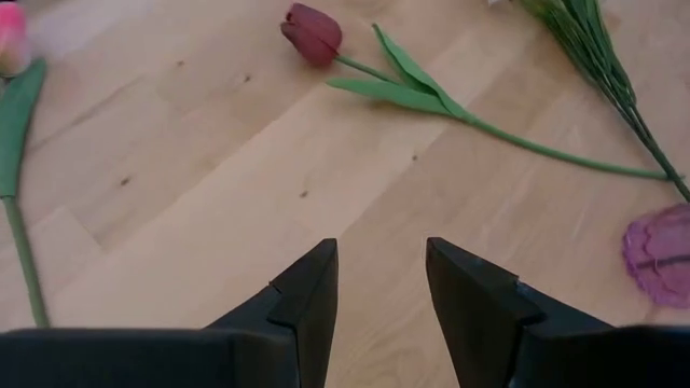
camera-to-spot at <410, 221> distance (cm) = 24.6
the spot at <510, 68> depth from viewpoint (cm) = 29.8
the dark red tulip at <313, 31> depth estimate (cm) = 25.5
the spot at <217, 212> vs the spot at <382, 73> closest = spot at <217, 212>
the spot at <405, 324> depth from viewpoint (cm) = 22.4
